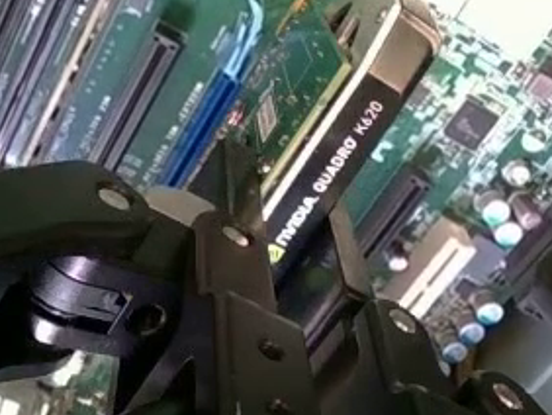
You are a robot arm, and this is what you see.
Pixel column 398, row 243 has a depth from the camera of 237 millimeters.
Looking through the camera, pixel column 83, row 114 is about 215 millimeters away.
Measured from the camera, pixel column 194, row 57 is 210 millimeters away.
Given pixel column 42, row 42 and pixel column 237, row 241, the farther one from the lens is pixel column 42, row 42.
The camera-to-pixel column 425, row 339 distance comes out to 126 millimeters.
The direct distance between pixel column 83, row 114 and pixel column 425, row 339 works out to 128 millimeters.
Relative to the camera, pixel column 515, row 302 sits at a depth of 242 millimeters.
